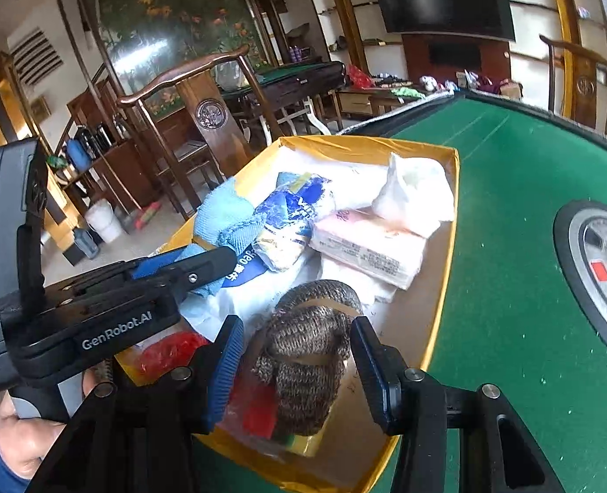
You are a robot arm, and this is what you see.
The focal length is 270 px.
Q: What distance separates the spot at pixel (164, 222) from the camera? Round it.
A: 211 centimetres
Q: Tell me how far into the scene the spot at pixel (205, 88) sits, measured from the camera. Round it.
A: 68 centimetres
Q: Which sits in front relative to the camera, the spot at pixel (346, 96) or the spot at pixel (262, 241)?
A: The spot at pixel (262, 241)
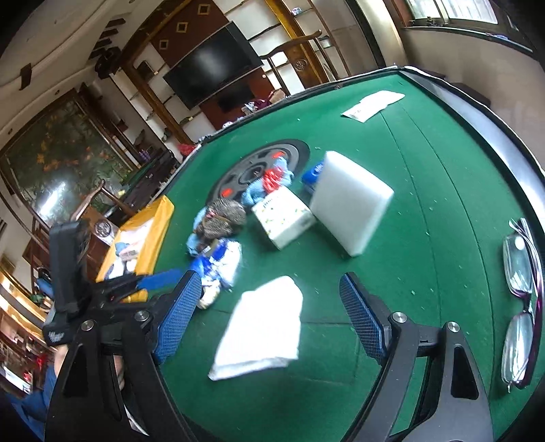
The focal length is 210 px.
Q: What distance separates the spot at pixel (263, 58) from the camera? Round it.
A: 113 centimetres
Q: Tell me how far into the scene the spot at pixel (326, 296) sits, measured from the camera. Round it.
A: 17 centimetres
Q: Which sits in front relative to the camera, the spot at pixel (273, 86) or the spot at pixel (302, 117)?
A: The spot at pixel (302, 117)
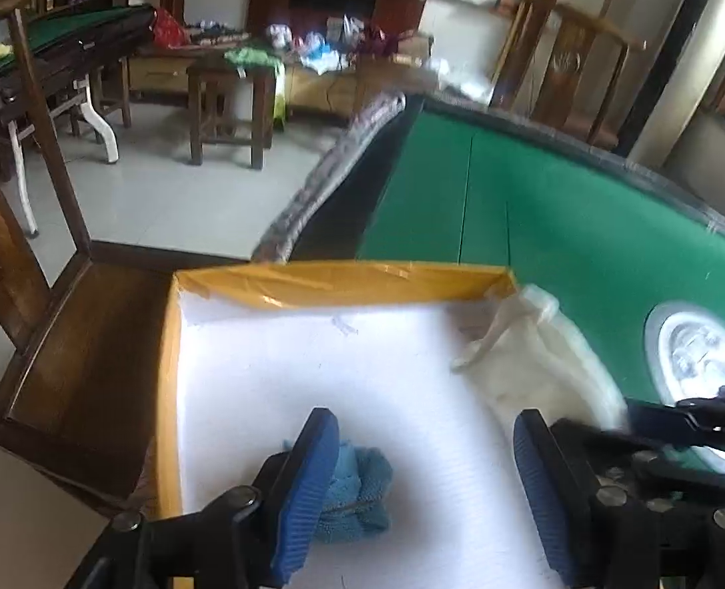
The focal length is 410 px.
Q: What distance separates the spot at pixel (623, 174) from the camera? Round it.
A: 58 centimetres
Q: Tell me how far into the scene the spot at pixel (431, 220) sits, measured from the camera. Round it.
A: 39 centimetres
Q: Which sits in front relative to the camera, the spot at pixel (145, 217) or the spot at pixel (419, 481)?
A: The spot at pixel (419, 481)
